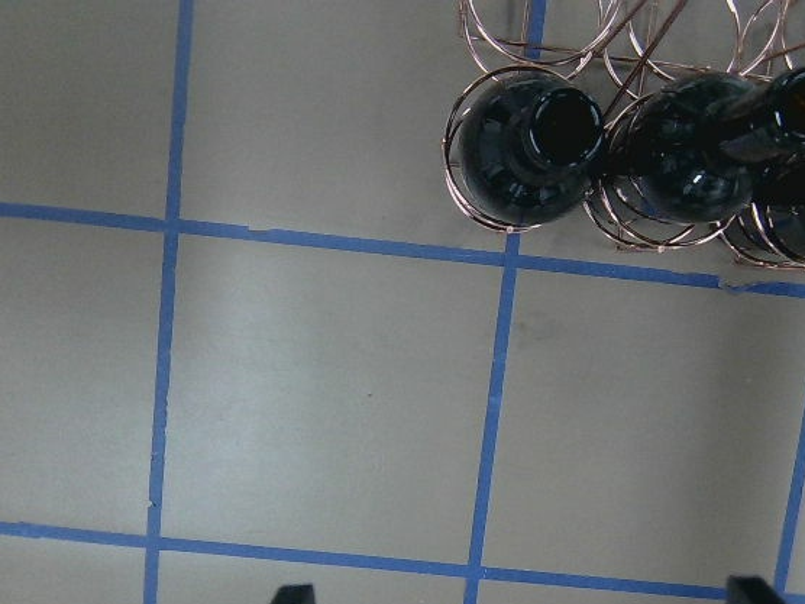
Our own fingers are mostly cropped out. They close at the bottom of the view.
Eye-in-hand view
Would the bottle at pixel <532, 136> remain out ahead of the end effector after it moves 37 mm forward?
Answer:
Yes.
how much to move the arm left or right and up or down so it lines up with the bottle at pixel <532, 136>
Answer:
Right 10 mm; up 121 mm.
